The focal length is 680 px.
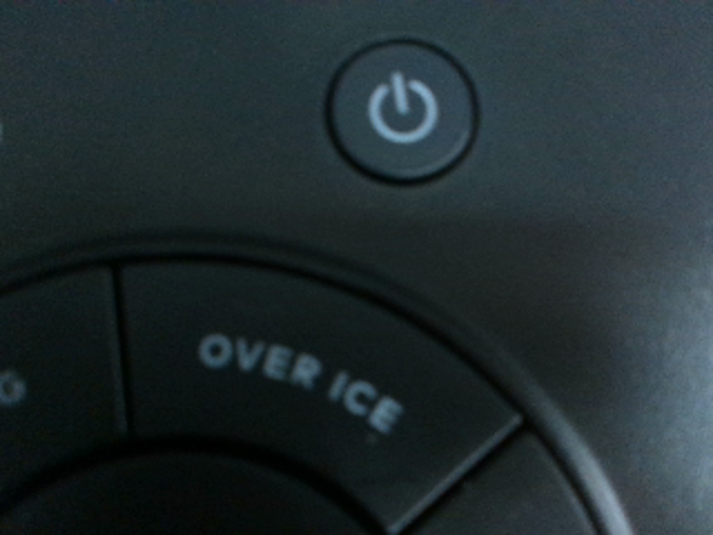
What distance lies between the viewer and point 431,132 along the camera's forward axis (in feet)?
0.182

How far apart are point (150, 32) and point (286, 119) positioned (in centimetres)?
1.3

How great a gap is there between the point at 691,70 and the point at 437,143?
0.91 inches

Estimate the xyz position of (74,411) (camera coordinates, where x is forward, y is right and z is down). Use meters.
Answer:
(0.049, -0.021, 0.010)

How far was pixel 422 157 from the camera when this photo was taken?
55 mm

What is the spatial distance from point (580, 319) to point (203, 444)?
0.030 m

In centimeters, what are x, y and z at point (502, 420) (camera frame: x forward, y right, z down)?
(5.1, 1.0, 1.1)

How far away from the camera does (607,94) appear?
5.8 cm

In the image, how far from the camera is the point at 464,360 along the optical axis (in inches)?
2.04

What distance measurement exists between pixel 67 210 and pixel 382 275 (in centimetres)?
2.4

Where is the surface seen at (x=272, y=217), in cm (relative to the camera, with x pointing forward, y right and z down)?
(5.3, -0.7, -0.4)

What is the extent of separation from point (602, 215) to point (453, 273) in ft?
0.043

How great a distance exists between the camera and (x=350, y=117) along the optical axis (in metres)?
0.055

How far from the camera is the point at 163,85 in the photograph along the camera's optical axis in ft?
0.179

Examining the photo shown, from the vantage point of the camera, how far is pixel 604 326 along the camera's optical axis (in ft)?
0.176

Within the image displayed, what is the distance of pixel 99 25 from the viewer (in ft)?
0.181

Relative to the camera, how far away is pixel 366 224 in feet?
0.176
